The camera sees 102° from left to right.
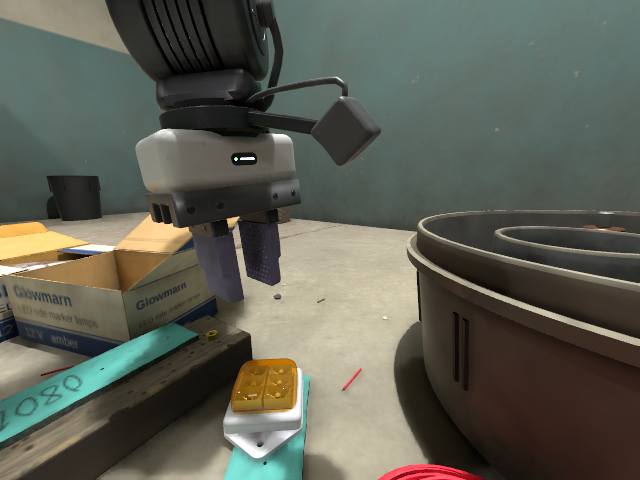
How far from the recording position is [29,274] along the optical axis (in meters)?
0.32

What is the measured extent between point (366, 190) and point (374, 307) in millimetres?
787

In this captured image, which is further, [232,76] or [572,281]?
[232,76]

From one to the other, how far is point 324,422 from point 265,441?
46 mm

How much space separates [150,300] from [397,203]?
2.958 ft

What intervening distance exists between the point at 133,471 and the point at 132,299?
142mm

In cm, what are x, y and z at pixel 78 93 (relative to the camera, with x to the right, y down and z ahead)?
(-161.8, -98.2, 172.6)

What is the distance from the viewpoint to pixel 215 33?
140 millimetres

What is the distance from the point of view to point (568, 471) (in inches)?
4.79

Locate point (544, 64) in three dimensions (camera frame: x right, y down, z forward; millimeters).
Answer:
(579, -453, 664)

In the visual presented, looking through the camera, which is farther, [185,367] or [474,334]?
[185,367]

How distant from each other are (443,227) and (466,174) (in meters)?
0.64

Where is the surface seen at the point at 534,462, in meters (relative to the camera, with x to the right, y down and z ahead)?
(0.112, 0.116, 0.134)

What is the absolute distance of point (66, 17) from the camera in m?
1.65

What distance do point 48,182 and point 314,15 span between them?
177.2 cm

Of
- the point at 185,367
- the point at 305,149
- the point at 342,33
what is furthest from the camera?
the point at 305,149

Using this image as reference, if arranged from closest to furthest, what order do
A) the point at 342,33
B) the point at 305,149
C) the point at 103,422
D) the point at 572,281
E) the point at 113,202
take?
the point at 572,281, the point at 103,422, the point at 342,33, the point at 305,149, the point at 113,202

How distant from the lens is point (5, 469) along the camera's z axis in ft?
0.44

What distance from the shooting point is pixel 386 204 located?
1.04m

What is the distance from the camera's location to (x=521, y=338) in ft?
0.42

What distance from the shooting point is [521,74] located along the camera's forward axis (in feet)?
2.29

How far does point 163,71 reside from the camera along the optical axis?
0.16 meters

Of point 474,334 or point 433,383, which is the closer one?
point 474,334
